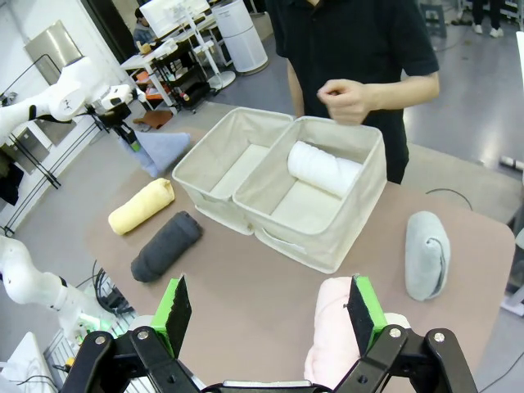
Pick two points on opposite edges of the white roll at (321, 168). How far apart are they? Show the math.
Physical size ~ 8.1 cm
Edges: (314, 186), (328, 153)
Apparent size = sqrt((328 - 314)**2 + (186 - 153)**2) = 36 px
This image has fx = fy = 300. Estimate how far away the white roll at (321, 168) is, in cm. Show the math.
Distance = focal length * physical size / apparent size = 300 * 8.1 / 36 = 67.5 cm
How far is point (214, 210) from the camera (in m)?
0.711
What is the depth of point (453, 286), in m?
0.466
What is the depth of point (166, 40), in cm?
272.5
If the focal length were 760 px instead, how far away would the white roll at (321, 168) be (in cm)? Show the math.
Distance = focal length * physical size / apparent size = 760 * 8.1 / 36 = 171.0 cm
